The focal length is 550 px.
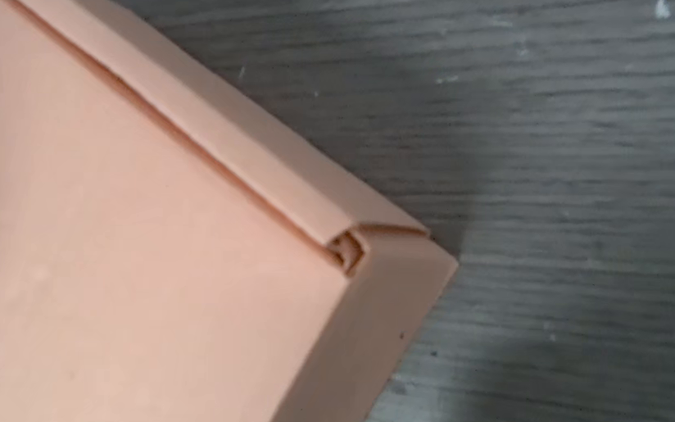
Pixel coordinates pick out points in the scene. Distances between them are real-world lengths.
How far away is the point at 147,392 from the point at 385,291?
0.136 feet

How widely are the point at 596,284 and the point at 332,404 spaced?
5.4cm

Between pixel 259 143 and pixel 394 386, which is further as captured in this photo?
pixel 394 386

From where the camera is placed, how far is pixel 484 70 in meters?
0.11

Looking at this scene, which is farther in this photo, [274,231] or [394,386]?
[394,386]

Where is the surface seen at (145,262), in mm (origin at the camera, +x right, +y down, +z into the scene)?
(-31, 8, 97)

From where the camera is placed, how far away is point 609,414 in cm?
9.9

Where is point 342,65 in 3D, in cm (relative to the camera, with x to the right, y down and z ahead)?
(0.2, -3.1, 12.7)

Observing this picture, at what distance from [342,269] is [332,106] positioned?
2.18 inches

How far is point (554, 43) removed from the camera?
0.10 metres

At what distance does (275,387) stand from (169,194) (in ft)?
0.11

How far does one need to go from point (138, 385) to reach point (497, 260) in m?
0.07

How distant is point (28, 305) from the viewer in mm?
109

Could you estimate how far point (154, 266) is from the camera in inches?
3.78

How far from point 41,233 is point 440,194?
7.5 cm

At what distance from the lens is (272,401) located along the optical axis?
0.282 feet

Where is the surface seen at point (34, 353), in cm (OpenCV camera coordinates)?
(-5.3, 2.4, 10.8)

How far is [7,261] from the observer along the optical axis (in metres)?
0.11

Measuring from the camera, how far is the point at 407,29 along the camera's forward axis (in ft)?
0.39

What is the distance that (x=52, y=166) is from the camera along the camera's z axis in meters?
0.11

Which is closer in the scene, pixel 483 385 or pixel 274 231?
pixel 274 231
